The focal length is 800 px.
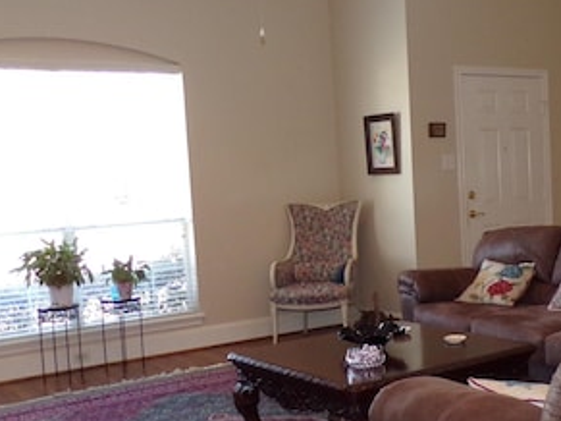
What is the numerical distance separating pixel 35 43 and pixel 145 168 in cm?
107

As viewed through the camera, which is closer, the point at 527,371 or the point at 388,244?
the point at 527,371

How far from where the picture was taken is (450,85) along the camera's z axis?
5732mm

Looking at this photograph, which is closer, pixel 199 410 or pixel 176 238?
pixel 199 410

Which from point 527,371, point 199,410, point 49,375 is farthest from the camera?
point 49,375

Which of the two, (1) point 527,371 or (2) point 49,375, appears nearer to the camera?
(1) point 527,371

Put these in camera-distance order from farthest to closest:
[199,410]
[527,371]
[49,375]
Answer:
1. [49,375]
2. [199,410]
3. [527,371]

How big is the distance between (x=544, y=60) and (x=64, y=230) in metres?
3.79

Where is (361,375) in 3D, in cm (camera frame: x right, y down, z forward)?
(29, 59, 284)

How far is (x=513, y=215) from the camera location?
239 inches

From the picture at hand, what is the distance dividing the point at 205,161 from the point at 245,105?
0.54m

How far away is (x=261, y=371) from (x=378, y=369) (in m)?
0.53

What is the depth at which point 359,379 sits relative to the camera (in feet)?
9.11

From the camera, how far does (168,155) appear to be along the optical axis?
19.5 ft

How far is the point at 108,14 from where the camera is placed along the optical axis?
18.5ft

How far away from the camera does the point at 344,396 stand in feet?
8.95

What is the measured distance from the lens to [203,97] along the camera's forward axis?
5.94 m

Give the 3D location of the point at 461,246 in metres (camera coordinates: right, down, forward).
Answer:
(1.34, 0.26, 5.84)

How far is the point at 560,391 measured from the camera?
1548mm

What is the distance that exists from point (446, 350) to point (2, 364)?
3281 millimetres

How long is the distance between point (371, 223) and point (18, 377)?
8.71 feet

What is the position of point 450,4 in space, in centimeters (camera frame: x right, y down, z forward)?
(122, -147, 570)

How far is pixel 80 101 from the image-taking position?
5.63m
